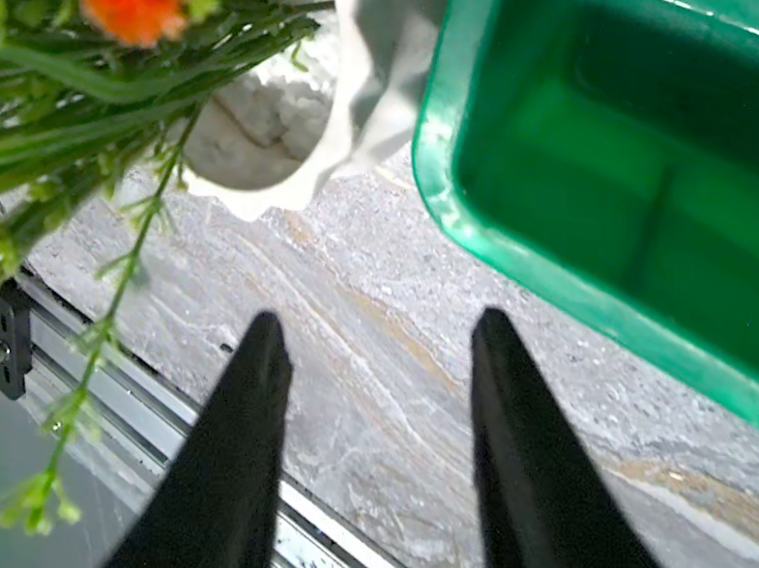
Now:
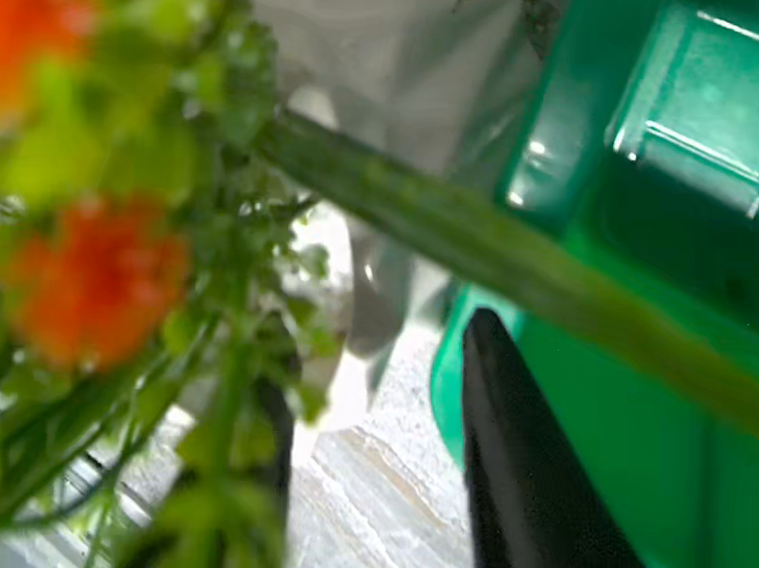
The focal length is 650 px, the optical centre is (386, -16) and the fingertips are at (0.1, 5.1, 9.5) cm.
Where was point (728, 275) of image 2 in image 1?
[678, 96]
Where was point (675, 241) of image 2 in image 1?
[640, 78]
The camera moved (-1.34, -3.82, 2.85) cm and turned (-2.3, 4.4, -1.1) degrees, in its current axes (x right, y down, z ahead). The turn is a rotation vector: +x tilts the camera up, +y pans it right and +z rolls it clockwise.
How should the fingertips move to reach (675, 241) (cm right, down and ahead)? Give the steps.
In image 1: (640, 78)
Lens distortion: small
Corrected for the turn = (640, 78) rotated by (2.3, -4.4, 1.1) degrees = (581, 54)
Shift in y = 54 - 241 = -187 px
Pixels from centre = 54 - (-16) = 70 px
Depth = (focal length * move down - pixels from centre * move ahead) / shift = (650 * (-3.82) - 70 * 2.85) / (-187) = (-2483 - 199.5) / (-187) = -2682.5 / (-187) = 14.3 cm
Right of the camera ~ 6.4 cm
Down from the camera ~ 5.3 cm
From the fingertips = (right, down, depth) - fingertips = (6.4, 5.3, 14.3) - (0.1, 5.1, 9.5) = (6.3, 0.2, 4.8) cm
Between the fingers? no
